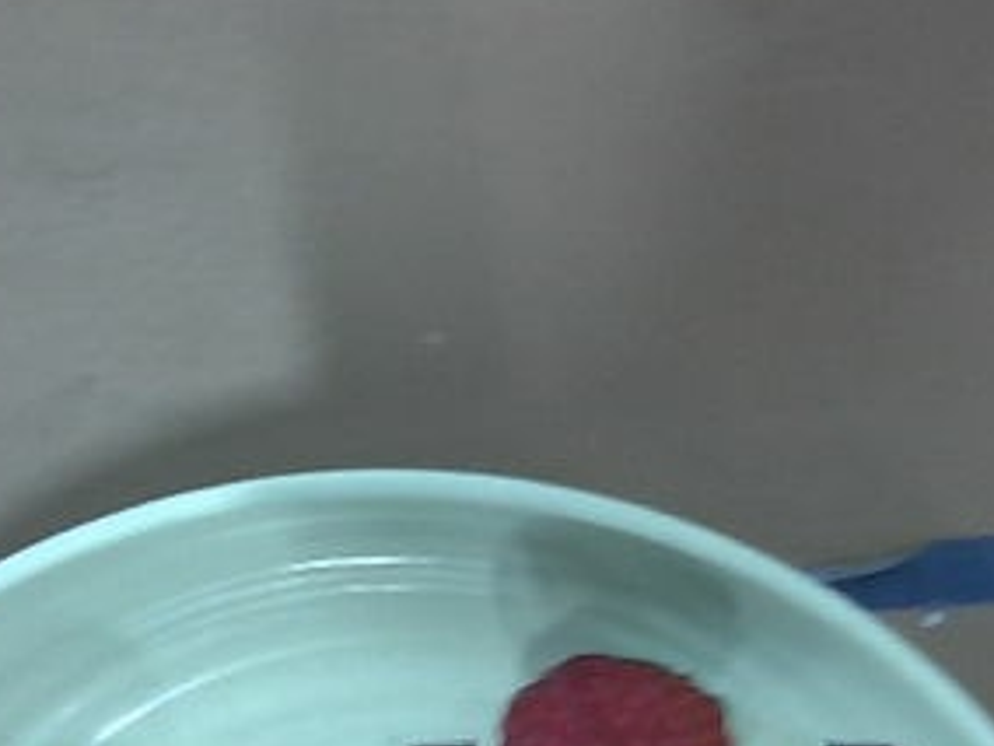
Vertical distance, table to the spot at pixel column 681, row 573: 1.8 cm
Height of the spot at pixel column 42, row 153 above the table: 0.0 cm
